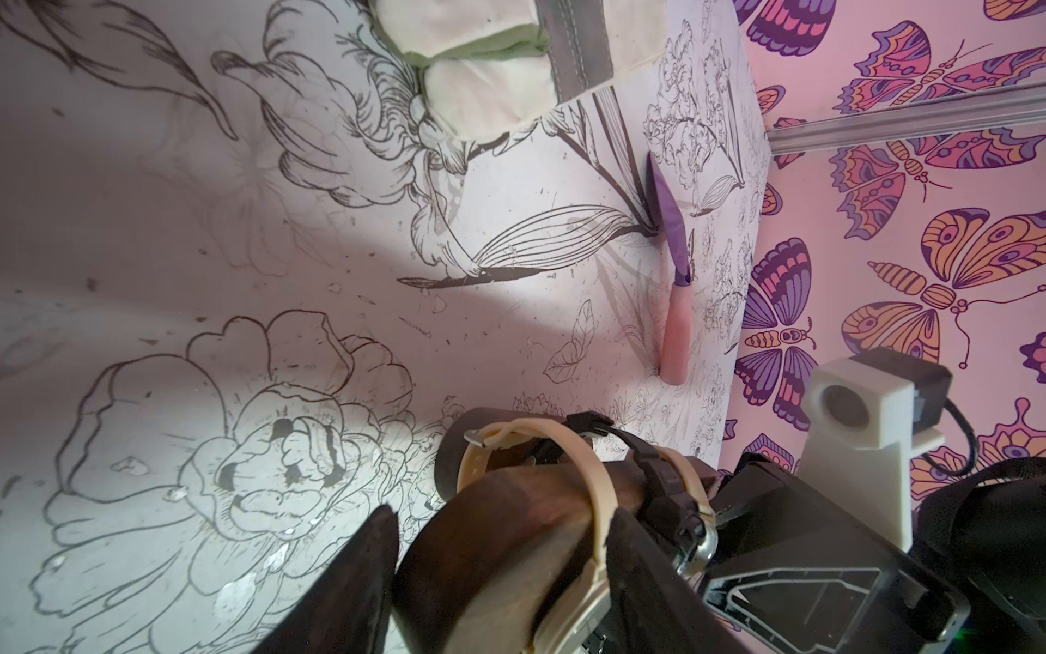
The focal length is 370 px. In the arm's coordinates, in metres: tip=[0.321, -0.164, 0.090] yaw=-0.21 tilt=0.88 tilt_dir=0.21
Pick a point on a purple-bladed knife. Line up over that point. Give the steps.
Purple-bladed knife: at (681, 298)
Where the gripper would land: (506, 527)
Gap right in the picture ≈ 0.299 m
Gap up in the picture ≈ 0.032 m
Picture right, in the arm's axes = (cos(yaw), sin(yaw)) = (cos(-0.21), sin(-0.21)) = (0.978, -0.208)
Picture up, in the arm's axes = (-sin(yaw), cos(yaw)) = (0.208, 0.978)
Move = gap right × picture right + gap up × picture up = 0.299 × (0.978, -0.208) + 0.032 × (0.208, 0.978) = (0.299, -0.031) m
New position = tip + move = (0.321, -0.164) + (0.299, -0.031) = (0.620, -0.195) m
Length of the move = √(0.299² + (-0.031)²) = 0.301 m
Lined up before moving (within 0.02 m)? 0.301 ≥ 0.02, so no
